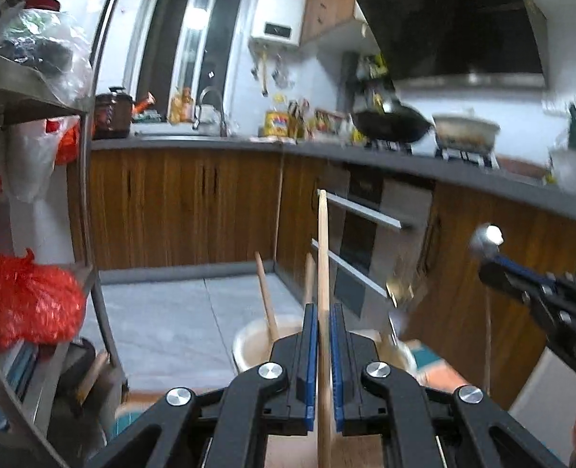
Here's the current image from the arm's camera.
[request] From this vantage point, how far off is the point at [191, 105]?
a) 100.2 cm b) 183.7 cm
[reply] b
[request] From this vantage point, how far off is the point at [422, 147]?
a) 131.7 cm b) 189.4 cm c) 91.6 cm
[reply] a
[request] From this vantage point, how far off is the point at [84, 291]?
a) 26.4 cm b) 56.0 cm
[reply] b
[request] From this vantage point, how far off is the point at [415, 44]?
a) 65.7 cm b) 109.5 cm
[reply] b
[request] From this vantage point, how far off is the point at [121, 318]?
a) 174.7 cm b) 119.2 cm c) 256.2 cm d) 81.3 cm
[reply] b
